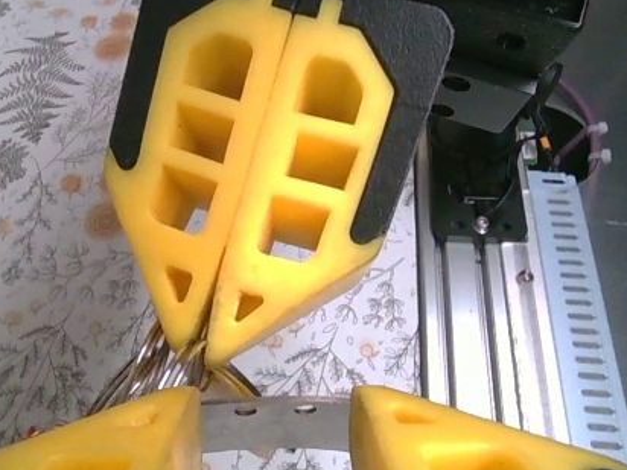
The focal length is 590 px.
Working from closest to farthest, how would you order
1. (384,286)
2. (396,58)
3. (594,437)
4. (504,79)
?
(396,58)
(504,79)
(594,437)
(384,286)

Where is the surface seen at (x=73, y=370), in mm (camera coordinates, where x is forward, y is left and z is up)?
(426, 175, -99)

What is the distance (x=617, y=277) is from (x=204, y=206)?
424 mm

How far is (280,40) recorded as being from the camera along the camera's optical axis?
97 millimetres

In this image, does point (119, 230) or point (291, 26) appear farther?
point (119, 230)

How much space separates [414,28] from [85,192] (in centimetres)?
46.4

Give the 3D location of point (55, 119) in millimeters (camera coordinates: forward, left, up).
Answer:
(551, 251, 112)

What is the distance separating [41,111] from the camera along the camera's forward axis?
0.556m

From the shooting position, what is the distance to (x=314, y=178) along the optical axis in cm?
11.2

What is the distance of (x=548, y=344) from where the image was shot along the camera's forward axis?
1.424 feet

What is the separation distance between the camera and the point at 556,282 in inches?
18.03

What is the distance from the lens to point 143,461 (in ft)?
0.228

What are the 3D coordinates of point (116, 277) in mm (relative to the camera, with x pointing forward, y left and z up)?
(463, 157, -34)

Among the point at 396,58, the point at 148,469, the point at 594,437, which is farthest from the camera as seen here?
the point at 594,437

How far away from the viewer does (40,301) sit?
45.3 cm

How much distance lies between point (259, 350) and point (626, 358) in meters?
0.254

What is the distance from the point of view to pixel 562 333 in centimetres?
43.8

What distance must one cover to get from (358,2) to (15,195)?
1.614ft

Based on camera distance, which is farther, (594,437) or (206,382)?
(594,437)

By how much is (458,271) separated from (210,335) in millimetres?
383

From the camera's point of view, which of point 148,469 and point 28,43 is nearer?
point 148,469

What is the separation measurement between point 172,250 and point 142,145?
19mm

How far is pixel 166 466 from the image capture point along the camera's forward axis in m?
0.072
